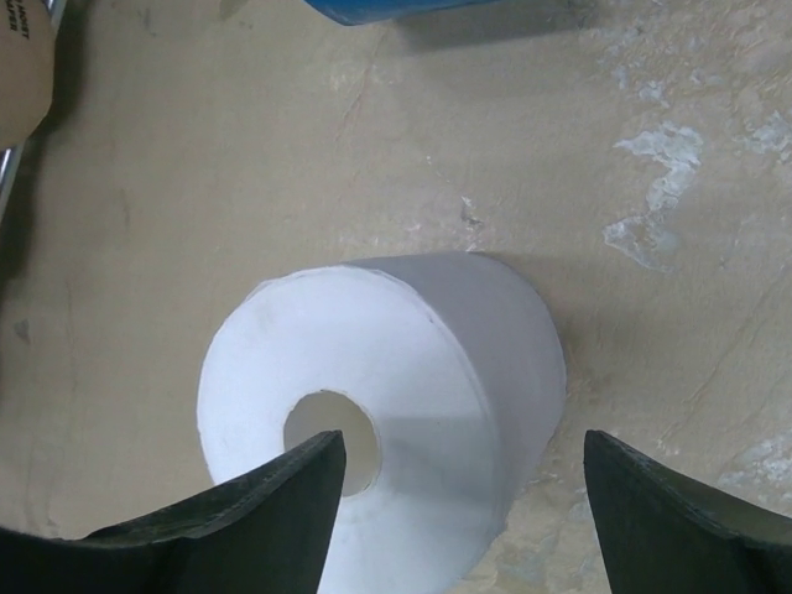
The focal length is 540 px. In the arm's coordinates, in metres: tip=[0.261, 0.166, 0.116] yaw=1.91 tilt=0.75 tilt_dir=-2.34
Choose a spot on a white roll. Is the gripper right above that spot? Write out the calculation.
White roll: pixel (410, 345)
Going straight down, the gripper lands at: (466, 431)
Error right in the image ≈ -0.017 m
Error up in the image ≈ 0.024 m
Image right, in the arm's axes = (cos(yaw), sin(yaw)) = (cos(1.91), sin(1.91)) = (-0.333, 0.943)
Image up, in the arm's axes = (-sin(yaw), cos(yaw)) = (-0.943, -0.333)
Move = error right · image right + error up · image up = -0.017 · (-0.333, 0.943) + 0.024 · (-0.943, -0.333) = (-0.017, -0.024) m
New position = tip + move = (0.261, 0.166) + (-0.017, -0.024) = (0.244, 0.142) m
Length of the move = √((-0.017)² + (-0.024)²) = 0.029 m
Lined up (within 0.02 m)? 0.029 ≥ 0.02, so no
